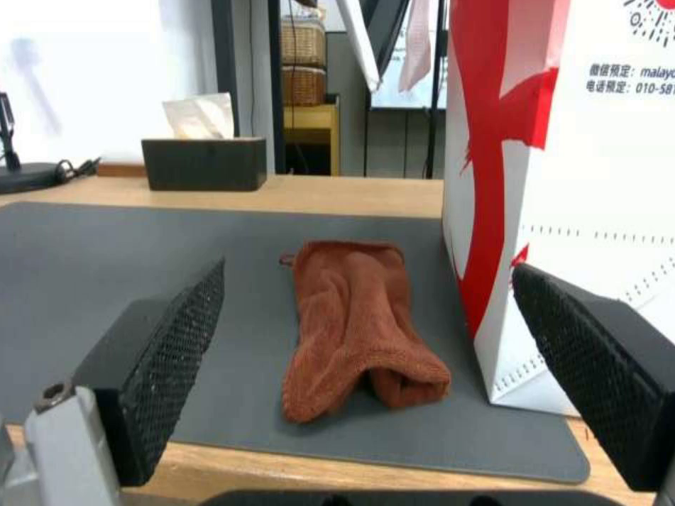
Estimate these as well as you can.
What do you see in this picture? A crumpled reddish-brown cloth lies on a dark grey mat on a wooden table between two black gripper fingers, with a red-and-white bag or box to the right and a dark tissue box behind.
If you measured from the camera, would the spot at x=312, y=116 or the spot at x=332, y=285 be closer? The spot at x=332, y=285.
Any idea how far the point at pixel x=358, y=325 is from the spot at x=332, y=285? 6.4 cm.
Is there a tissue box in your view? Yes, there is.
Tell me which of the spot at x=571, y=308 and the spot at x=390, y=255 is more distant from the lens. The spot at x=390, y=255.
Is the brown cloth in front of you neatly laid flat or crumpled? The brown cloth is crumpled and loosely folded over itself.
Depth reading at the point at pixel x=358, y=325? 23.5 cm.
